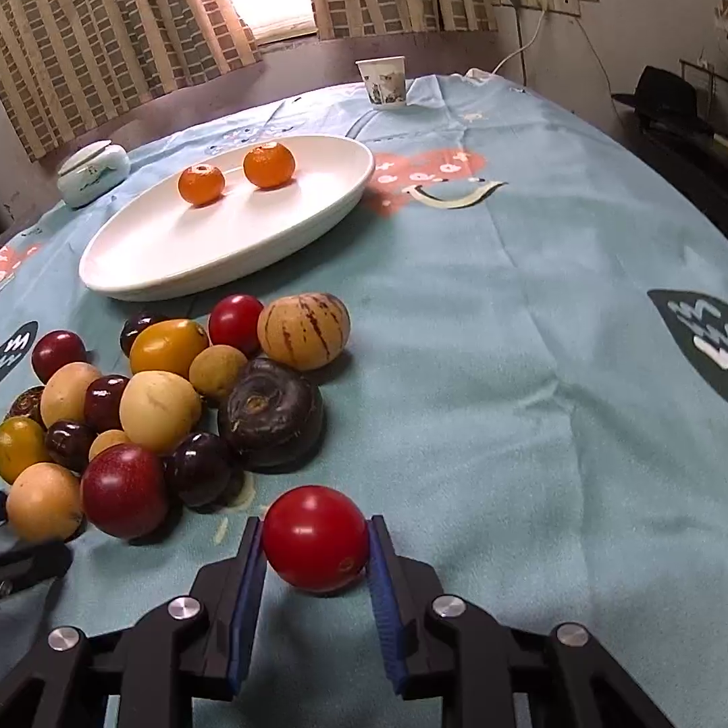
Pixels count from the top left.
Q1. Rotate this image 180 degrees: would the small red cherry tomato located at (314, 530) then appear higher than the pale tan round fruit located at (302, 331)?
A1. Yes

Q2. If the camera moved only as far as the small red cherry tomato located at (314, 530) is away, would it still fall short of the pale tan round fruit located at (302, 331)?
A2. Yes

